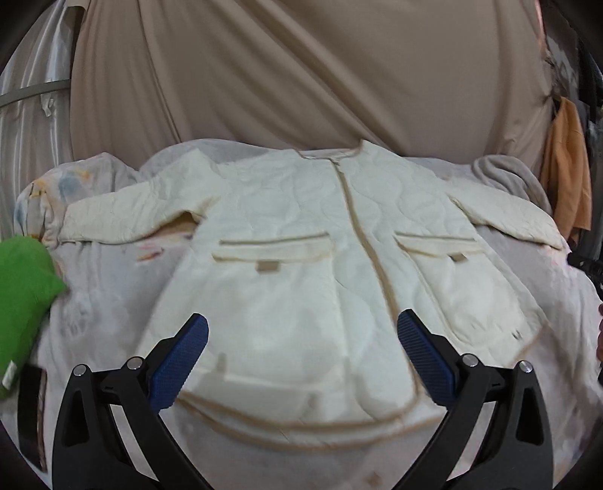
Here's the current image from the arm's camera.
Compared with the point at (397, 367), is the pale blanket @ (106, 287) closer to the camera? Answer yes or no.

no

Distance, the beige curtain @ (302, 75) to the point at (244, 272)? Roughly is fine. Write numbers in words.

forty-eight centimetres

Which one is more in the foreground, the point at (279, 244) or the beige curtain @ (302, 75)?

the point at (279, 244)

